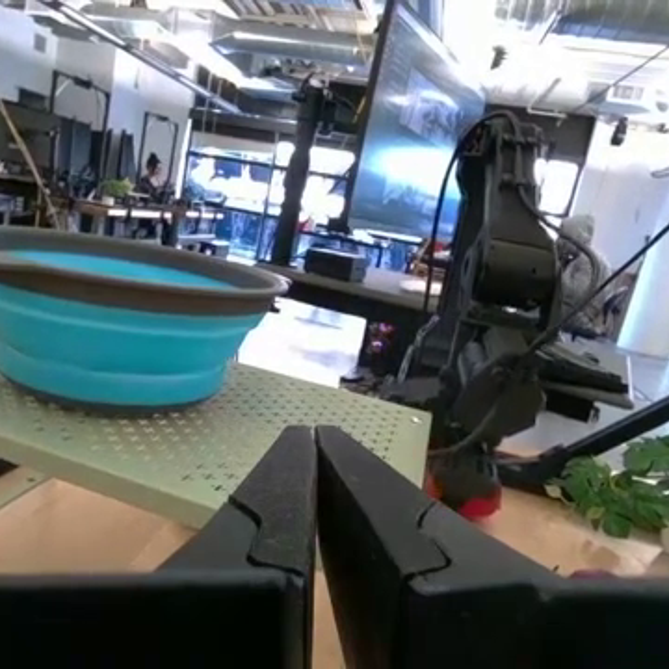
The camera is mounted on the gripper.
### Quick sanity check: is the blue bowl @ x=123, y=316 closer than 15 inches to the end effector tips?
yes

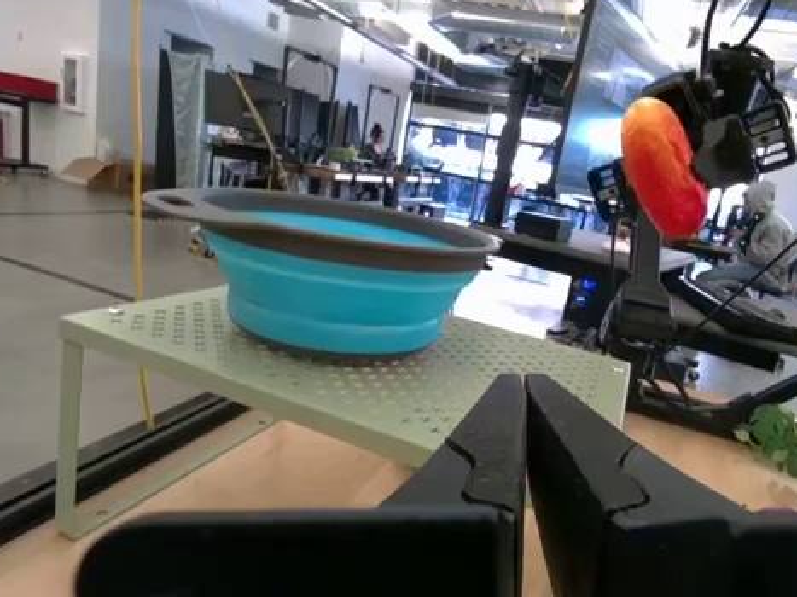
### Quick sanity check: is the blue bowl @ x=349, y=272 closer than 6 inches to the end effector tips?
no

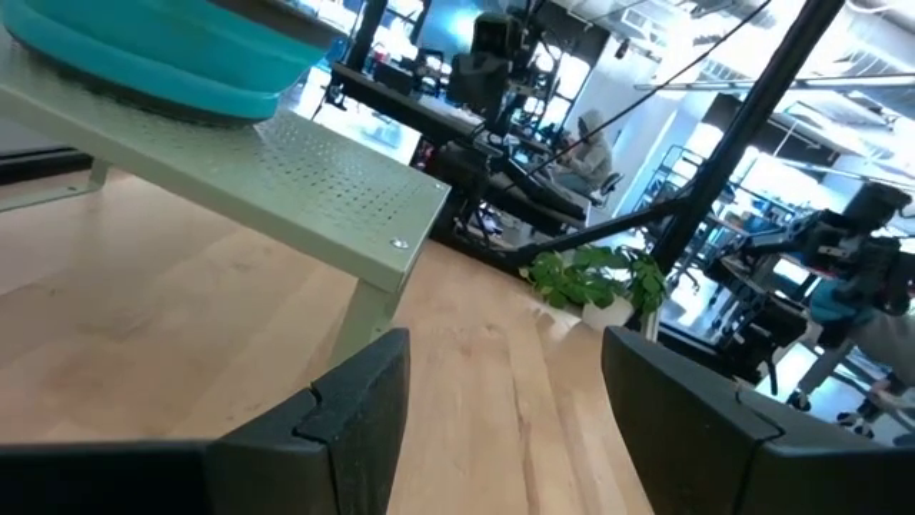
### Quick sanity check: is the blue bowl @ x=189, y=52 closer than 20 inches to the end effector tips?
yes

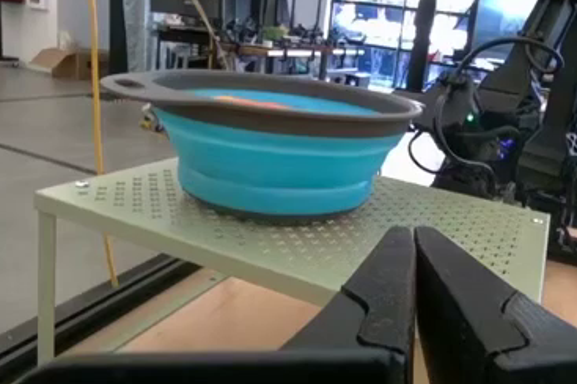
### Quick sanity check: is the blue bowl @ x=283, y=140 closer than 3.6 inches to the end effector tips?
no

